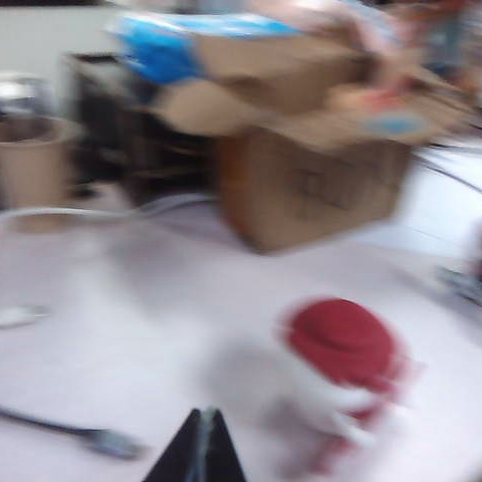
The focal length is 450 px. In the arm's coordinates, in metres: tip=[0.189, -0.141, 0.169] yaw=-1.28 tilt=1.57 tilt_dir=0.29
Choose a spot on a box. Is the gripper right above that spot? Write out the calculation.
Box: pixel (324, 192)
Where the gripper would land: below the image
Gap right in the image ~ 0.075 m
Gap up in the image ~ 0.324 m
Image right, in the arm's axes = (cos(yaw), sin(yaw)) = (cos(-1.28), sin(-1.28)) = (0.287, -0.958)
Image up, in the arm's axes = (-sin(yaw), cos(yaw)) = (0.958, 0.287)
Move = gap right * image right + gap up * image up = 0.075 * (0.287, -0.958) + 0.324 * (0.958, 0.287) = (0.332, 0.021) m
Target = tip + move = (0.189, -0.141) + (0.332, 0.021) = (0.521, -0.120) m
Length of the move = sqrt(0.332**2 + 0.021**2) = 0.333 m
Lined up (within 0.02 m)? 0.333 >= 0.02, so no
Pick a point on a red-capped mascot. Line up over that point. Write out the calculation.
Red-capped mascot: pixel (339, 351)
Where the gripper would land: below the image
Gap right in the image ~ 0.057 m
Gap up in the image ~ 0.112 m
Image right, in the arm's axes = (cos(yaw), sin(yaw)) = (cos(-1.28), sin(-1.28)) = (0.287, -0.958)
Image up, in the arm's axes = (-sin(yaw), cos(yaw)) = (0.958, 0.287)
Move = gap right * image right + gap up * image up = 0.057 * (0.287, -0.958) + 0.112 * (0.958, 0.287) = (0.124, -0.022) m
Target = tip + move = (0.189, -0.141) + (0.124, -0.022) = (0.313, -0.163) m
Length of the move = sqrt(0.124**2 + (-0.022)**2) = 0.126 m
Lined up before moving (within 0.02 m)? 0.126 >= 0.02, so no
